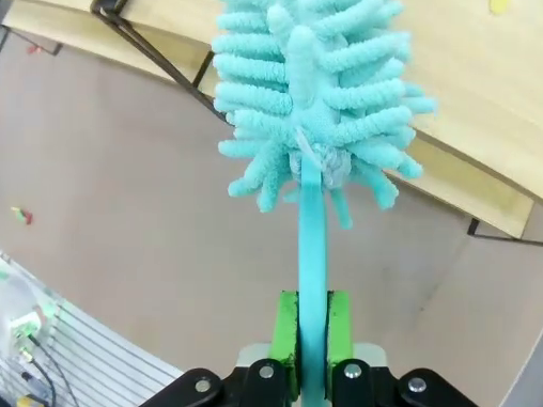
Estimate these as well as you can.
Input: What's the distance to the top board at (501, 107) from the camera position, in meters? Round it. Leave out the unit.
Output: 0.20
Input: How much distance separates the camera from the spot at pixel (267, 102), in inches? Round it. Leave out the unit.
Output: 5
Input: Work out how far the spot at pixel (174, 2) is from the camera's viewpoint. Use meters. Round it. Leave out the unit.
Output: 0.24
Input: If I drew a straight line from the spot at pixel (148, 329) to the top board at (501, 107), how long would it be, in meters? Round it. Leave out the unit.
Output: 0.59
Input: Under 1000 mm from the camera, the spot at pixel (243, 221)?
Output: Yes.
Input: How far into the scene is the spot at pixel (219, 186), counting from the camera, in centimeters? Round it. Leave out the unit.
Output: 58
